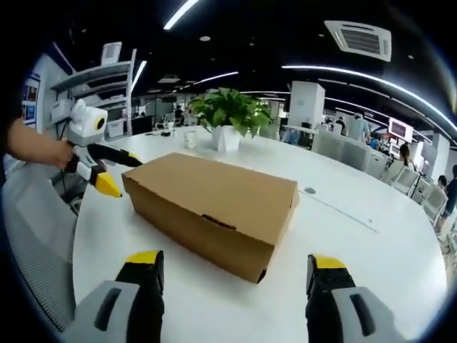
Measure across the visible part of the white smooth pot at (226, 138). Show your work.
True size ≈ 14.3 cm
Endpoints: (212, 141), (241, 136)
Apparent size = √((241 - 212)² + (141 - 136)²) = 29 px
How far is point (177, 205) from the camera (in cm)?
16.9
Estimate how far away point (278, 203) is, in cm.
18.3
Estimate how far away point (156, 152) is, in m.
0.672
